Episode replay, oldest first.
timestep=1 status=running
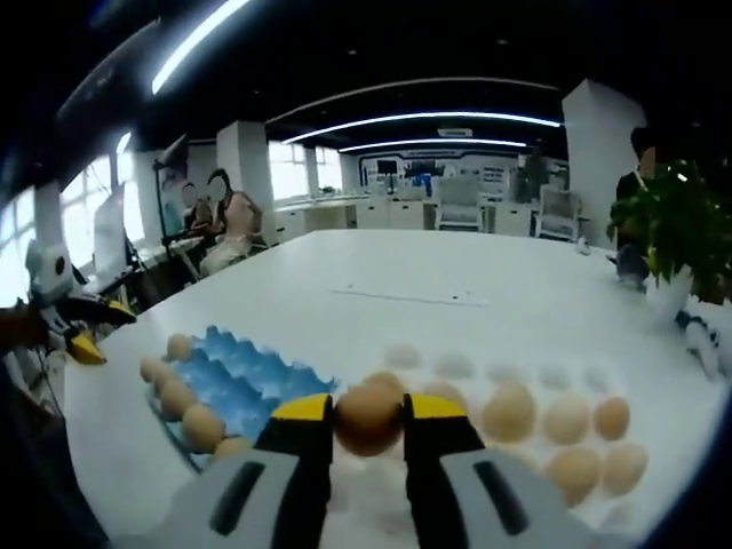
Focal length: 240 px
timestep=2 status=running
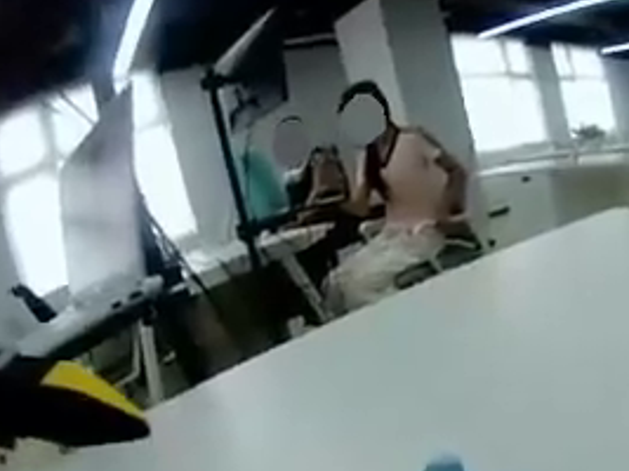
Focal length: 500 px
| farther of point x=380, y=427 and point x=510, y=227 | Point x=510, y=227. |
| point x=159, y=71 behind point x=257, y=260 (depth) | 257 centimeters. |
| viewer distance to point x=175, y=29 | 403 centimeters. |
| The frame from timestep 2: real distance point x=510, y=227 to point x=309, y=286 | 171 centimeters. |
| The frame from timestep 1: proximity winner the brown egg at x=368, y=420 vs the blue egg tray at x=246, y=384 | The brown egg. |
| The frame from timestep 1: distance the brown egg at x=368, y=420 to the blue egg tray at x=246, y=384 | 16 centimeters. |
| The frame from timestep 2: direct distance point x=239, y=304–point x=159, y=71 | 327 centimeters. |
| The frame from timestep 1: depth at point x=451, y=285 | 45 centimeters. |
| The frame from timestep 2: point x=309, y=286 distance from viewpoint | 218 centimeters. |
